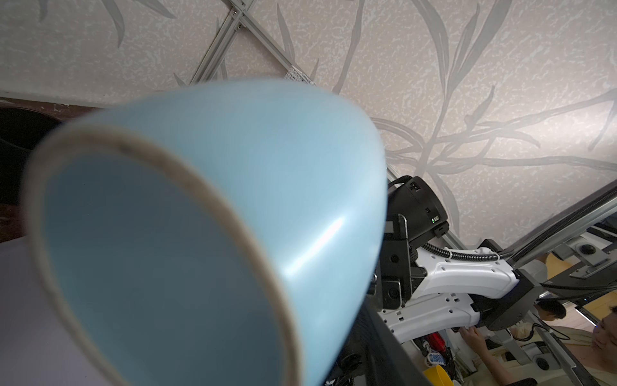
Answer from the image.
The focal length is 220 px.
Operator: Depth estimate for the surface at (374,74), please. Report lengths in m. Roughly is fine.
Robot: ~0.61 m.
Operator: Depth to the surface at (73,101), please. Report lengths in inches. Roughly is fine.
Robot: ~19 in.
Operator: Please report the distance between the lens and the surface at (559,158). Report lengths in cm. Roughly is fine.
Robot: ~54 cm.
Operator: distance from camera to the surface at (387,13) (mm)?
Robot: ~572 mm.
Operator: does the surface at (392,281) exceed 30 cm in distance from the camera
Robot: Nope.
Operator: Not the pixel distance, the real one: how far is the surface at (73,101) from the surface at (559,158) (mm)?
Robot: ~1163 mm.
